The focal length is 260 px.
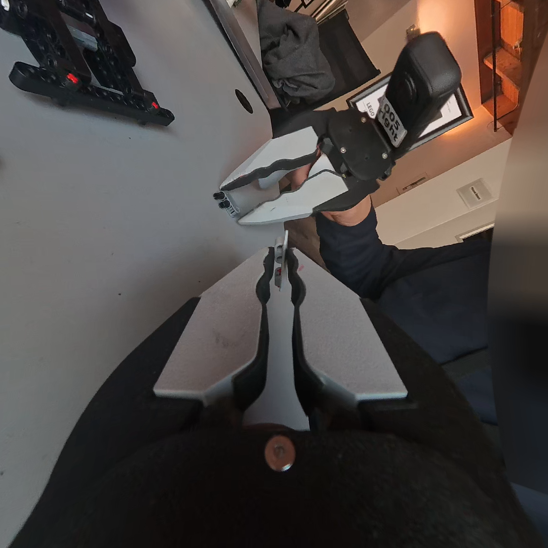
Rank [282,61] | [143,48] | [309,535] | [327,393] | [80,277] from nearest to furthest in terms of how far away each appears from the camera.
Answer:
[309,535], [327,393], [80,277], [143,48], [282,61]

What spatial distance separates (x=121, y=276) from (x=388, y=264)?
385 millimetres

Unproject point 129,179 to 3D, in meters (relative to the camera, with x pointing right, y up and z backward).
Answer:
(-0.084, 0.054, -0.152)

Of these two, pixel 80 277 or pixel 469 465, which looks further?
pixel 80 277

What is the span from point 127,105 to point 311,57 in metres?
0.878

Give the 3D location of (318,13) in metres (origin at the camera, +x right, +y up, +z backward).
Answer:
(0.779, 4.435, -4.373)

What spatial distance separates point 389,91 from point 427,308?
0.234m

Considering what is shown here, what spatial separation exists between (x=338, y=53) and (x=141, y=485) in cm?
137.3

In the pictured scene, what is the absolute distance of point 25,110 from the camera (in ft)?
0.399

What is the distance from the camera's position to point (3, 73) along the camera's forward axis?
4.73 inches

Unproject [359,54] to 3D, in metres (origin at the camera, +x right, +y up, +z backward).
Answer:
(0.334, 0.847, -0.986)

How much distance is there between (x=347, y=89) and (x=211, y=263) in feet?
3.591

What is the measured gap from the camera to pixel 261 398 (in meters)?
0.166

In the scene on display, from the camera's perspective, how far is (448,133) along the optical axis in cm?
475.9

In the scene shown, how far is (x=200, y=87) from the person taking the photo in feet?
0.894

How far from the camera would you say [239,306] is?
9.2 cm

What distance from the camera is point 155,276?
141 mm

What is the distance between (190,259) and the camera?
0.542 feet

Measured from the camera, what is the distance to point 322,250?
16.07 inches

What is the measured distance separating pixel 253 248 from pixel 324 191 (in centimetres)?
8.1

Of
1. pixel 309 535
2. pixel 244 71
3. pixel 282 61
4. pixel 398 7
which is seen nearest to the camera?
pixel 309 535

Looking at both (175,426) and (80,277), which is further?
(80,277)

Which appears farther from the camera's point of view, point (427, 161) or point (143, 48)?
point (427, 161)
